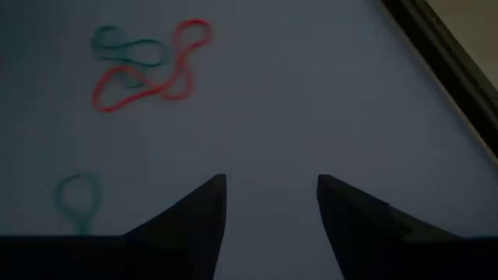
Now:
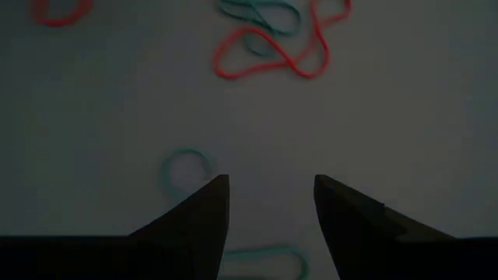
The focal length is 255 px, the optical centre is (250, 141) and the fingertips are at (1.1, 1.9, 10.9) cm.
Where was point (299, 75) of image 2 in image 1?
[167, 98]
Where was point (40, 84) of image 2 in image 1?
out of view
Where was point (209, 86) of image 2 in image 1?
[91, 120]
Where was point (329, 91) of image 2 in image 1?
[195, 108]
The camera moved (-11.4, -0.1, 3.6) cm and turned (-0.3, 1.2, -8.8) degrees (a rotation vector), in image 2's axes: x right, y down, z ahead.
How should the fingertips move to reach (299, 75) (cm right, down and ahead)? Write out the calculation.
In image 1: (167, 98)
Lens distortion: small
Corrected for the turn = (167, 98) rotated by (0.3, -1.2, 8.8) degrees = (169, 84)
Shift in x = 169 - 299 = -130 px
Pixels from centre = 169 - 250 = -81 px
Depth = (focal length * move right - pixels from centre * move ahead) / shift = (255 * (-11.4) - (-81) * 3.6) / (-130) = (-2907 - (-291.6)) / (-130) = -2615.4 / (-130) = 20.1 cm
Right of the camera = (x - centre x) * depth / focal length = (299 - 250) * 20.1 / 255 = 3.9 cm
Down from the camera = (y - centre y) * depth / focal length = (75 - 141) * 20.1 / 255 = -5.2 cm
Offset = (right, down, depth) - fingertips = (3.9, -5.2, 20.1) - (1.1, 1.9, 10.9) = (2.8, -7.1, 9.2) cm
Would the fingertips close on that exact spot? no
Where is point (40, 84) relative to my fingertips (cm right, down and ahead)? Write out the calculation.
In image 1: out of view, so can't triangulate
Depth ≈ 17.2 cm
Right of the camera ≈ -14.4 cm
Down from the camera ≈ -3.9 cm
Offset = (right, down, depth) - fingertips = (-14.4, -3.9, 17.2) - (1.1, 1.9, 10.9) = (-15.5, -5.8, 6.3) cm
Would the fingertips close on that exact spot? no
